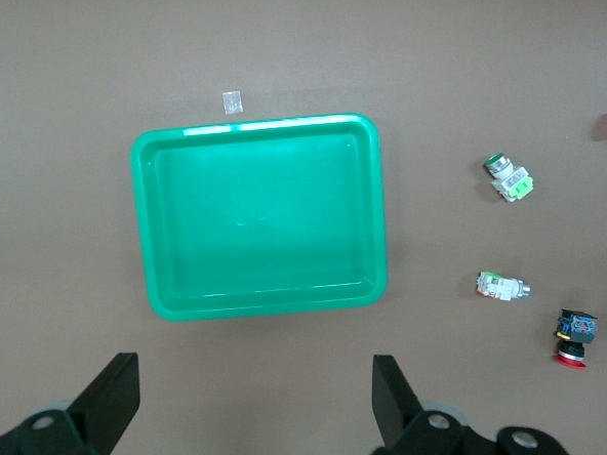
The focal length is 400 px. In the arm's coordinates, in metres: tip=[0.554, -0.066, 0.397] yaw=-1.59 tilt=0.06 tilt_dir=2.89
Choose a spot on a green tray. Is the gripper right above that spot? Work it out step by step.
Green tray: pixel (259, 220)
Where the gripper would land: (278, 216)
Gap right in the picture ≈ -0.028 m
Gap up in the picture ≈ -0.006 m
Picture right, in the arm's axes = (cos(yaw), sin(yaw)) = (cos(-1.59), sin(-1.59)) = (-0.019, -1.000)
Picture up, in the arm's axes = (-sin(yaw), cos(yaw)) = (1.000, -0.019)
Move = gap right × picture right + gap up × picture up = -0.028 × (-0.019, -1.000) + (-0.006) × (1.000, -0.019) = (-0.005, 0.028) m
Target = tip + move = (0.554, -0.066) + (-0.005, 0.028) = (0.549, -0.038) m
Length of the move = √((-0.005)² + 0.028²) = 0.028 m
Lined up (within 0.02 m)? 0.028 ≥ 0.02, so no
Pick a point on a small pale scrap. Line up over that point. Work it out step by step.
Small pale scrap: pixel (232, 100)
Where the gripper would land: (278, 216)
Gap right in the picture ≈ -0.060 m
Gap up in the picture ≈ 0.163 m
Picture right, in the arm's axes = (cos(yaw), sin(yaw)) = (cos(-1.59), sin(-1.59)) = (-0.019, -1.000)
Picture up, in the arm's axes = (-sin(yaw), cos(yaw)) = (1.000, -0.019)
Move = gap right × picture right + gap up × picture up = -0.060 × (-0.019, -1.000) + 0.163 × (1.000, -0.019) = (0.164, 0.057) m
Target = tip + move = (0.554, -0.066) + (0.164, 0.057) = (0.718, -0.009) m
Length of the move = √(0.164² + 0.057²) = 0.174 m
Lined up before the move (within 0.02 m)? 0.174 ≥ 0.02, so no
